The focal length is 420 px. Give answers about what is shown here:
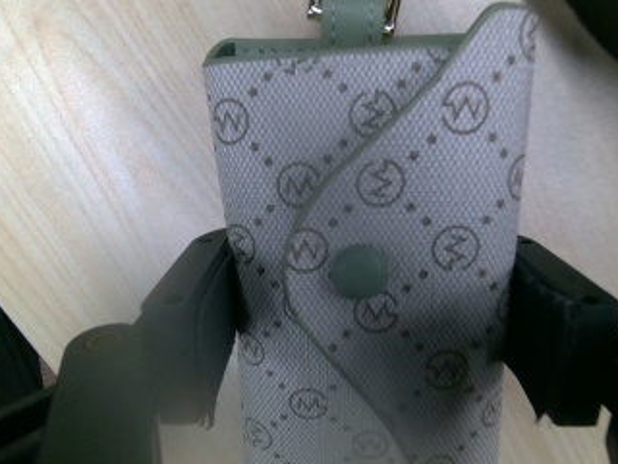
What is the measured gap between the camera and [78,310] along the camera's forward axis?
0.138 m

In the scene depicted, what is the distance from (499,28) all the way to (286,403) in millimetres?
78

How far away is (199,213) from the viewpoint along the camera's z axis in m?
0.122

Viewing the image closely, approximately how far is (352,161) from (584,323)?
0.045 meters

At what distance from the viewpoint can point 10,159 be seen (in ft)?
0.409

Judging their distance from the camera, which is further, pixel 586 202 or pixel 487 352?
pixel 586 202

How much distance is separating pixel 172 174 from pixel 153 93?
22mm

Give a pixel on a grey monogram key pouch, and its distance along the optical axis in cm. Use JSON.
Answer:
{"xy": [377, 223], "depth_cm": 7.3}

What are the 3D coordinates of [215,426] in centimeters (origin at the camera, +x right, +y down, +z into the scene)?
(-3.2, 6.7, 14.5)

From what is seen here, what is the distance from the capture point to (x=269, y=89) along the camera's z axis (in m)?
0.072

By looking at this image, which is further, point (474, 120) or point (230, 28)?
point (230, 28)

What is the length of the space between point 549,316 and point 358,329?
0.033 meters

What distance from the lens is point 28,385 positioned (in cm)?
21.9

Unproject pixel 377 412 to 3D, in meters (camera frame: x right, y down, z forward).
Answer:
(0.014, 0.036, 0.083)

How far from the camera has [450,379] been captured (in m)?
0.080

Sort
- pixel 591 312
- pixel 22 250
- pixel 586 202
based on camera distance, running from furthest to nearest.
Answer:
pixel 22 250 > pixel 586 202 > pixel 591 312

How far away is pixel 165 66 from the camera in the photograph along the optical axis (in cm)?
11.0

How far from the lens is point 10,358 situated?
214 millimetres
